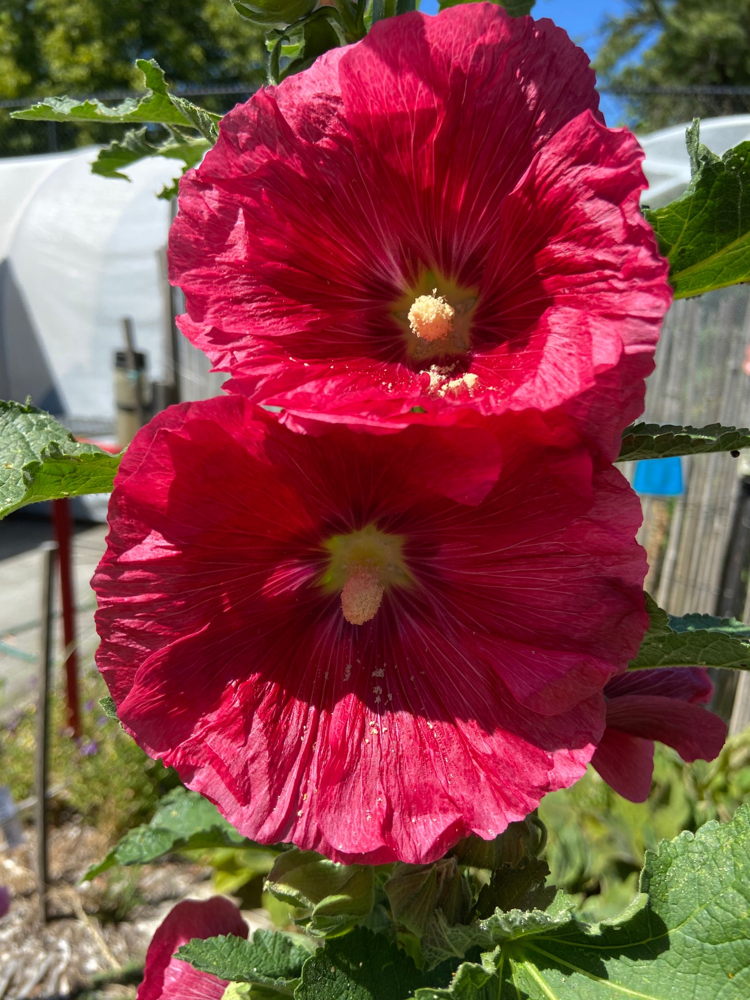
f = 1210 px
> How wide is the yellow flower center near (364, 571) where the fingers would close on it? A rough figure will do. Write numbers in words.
Seventeen millimetres.
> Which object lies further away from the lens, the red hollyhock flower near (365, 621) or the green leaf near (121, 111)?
The green leaf.
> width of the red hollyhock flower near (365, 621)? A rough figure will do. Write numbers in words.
One hundred four millimetres.
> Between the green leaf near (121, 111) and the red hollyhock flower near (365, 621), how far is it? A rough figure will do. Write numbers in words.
One hundred forty-six millimetres.
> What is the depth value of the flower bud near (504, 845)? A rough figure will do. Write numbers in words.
Two hundred sixty-two millimetres.
